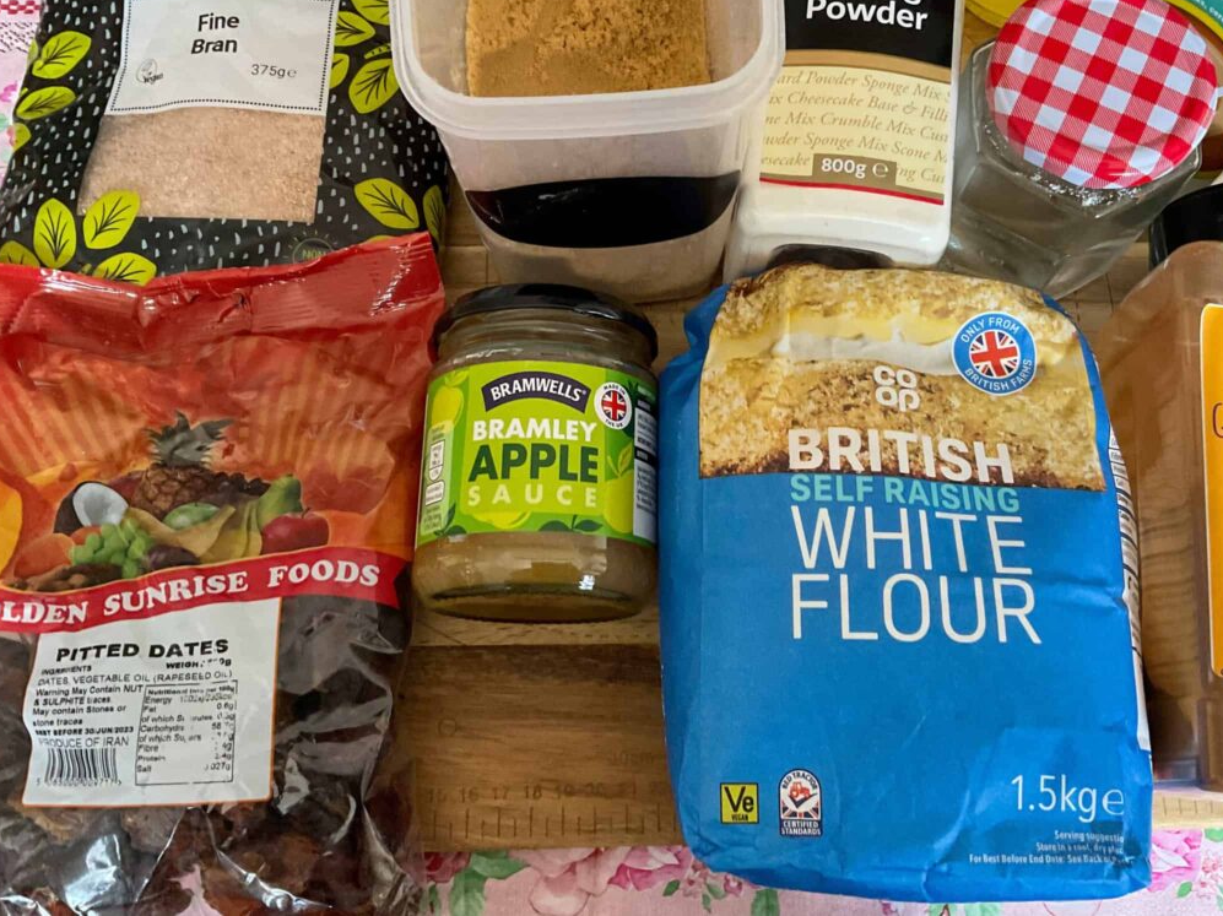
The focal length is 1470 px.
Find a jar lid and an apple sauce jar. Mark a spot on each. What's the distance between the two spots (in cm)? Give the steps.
Jar lid: pixel (1100, 85), depth ≈ 43.9 cm
Apple sauce jar: pixel (537, 458), depth ≈ 42.4 cm
Gap across the image ≈ 20.0 cm
Depth gap = 43.9 - 42.4 = 1.5 cm
Distance = √(gap across the image² + depth gap²) = √(20.0² + 1.5²) = 20.1 cm
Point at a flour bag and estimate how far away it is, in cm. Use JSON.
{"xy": [899, 595], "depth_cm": 41.7}
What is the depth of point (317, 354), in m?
0.475
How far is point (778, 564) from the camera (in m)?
0.418
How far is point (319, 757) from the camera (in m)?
0.429
